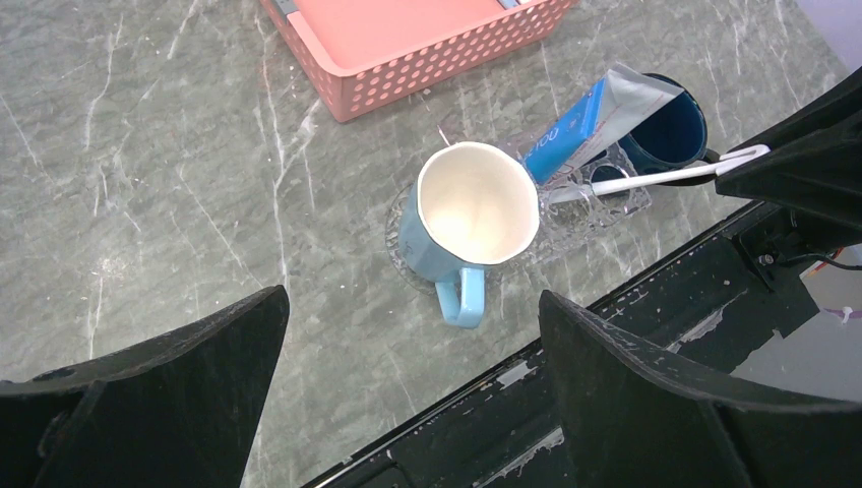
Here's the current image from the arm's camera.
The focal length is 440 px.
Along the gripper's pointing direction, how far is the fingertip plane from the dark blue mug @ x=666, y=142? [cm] 26.1 centimeters
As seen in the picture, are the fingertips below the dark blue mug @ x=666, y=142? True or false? true
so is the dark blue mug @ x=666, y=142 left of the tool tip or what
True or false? false
